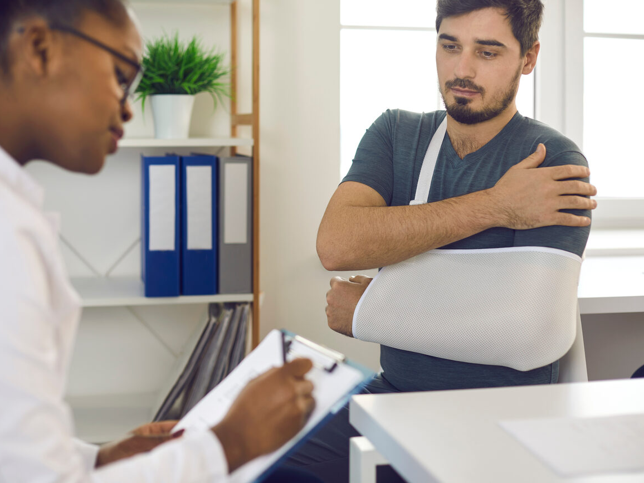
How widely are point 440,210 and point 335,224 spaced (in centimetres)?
21

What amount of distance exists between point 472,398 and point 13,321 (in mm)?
563

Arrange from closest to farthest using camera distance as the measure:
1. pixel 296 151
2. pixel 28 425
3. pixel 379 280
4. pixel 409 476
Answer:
1. pixel 28 425
2. pixel 409 476
3. pixel 379 280
4. pixel 296 151

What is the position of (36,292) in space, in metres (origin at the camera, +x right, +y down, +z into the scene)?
(-0.21, 0.04, 0.45)

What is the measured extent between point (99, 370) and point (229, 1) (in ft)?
3.83

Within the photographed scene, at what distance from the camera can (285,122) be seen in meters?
1.88

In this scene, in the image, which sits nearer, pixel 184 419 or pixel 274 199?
pixel 184 419

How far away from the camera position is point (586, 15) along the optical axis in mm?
2086

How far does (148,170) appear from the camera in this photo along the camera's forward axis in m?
1.51

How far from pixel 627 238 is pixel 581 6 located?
80 centimetres

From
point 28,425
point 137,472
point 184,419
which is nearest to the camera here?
point 28,425

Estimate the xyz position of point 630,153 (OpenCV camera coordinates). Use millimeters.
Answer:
(1106, -316, 2200)

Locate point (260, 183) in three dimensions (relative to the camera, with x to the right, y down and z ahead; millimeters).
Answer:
(-191, -183, 1889)

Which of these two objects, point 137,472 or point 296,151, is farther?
point 296,151

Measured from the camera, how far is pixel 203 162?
1532 mm

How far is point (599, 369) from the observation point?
2035 mm

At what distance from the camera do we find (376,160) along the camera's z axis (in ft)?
4.28

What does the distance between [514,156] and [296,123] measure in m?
0.82

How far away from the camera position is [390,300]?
3.62 ft

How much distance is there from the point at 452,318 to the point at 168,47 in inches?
41.0

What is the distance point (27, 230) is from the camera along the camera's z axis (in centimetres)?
45

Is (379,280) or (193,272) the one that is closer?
(379,280)

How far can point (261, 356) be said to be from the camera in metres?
0.74
